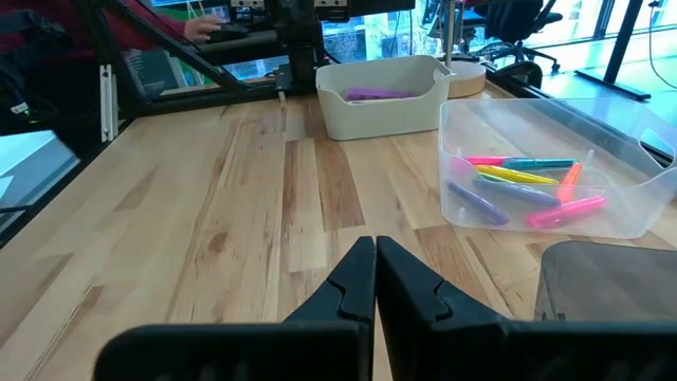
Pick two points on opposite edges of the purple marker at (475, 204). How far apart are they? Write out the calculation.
Physical size ≈ 6.6 cm
Edge pixels: (448, 186), (505, 224)
Size in the image = √((505 − 448)² + (224 − 186)²) = 69 px
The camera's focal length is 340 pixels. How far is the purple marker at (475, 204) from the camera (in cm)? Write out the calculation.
Depth = focal length × physical size / size in the image = 340 × 6.6 / 69 = 32.5 cm
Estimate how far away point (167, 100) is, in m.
0.727
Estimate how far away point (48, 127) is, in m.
0.697
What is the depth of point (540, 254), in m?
0.297
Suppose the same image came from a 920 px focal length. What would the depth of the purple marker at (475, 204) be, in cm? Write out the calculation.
Depth = focal length × physical size / size in the image = 920 × 6.6 / 69 = 88.0 cm
